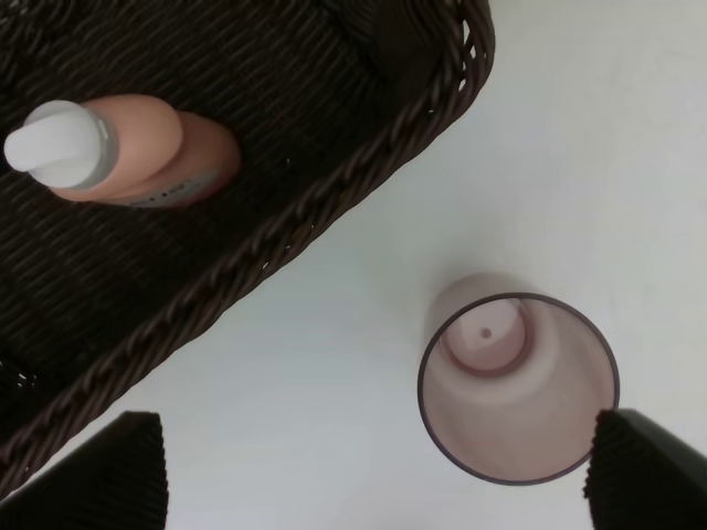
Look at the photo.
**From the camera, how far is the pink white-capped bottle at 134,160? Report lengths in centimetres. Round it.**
About 23 centimetres

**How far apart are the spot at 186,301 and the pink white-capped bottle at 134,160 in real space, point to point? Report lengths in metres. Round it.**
About 0.05 metres

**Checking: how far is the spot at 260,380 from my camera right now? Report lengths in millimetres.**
About 345 millimetres

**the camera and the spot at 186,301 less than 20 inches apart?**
Yes

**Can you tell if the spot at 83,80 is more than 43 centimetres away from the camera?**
No

